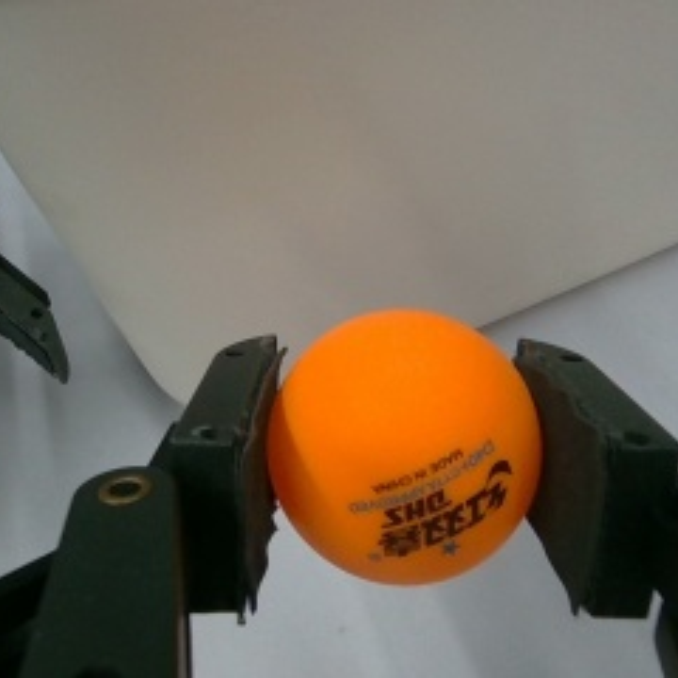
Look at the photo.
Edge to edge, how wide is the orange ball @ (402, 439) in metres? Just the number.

0.033

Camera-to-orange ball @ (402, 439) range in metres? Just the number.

0.065

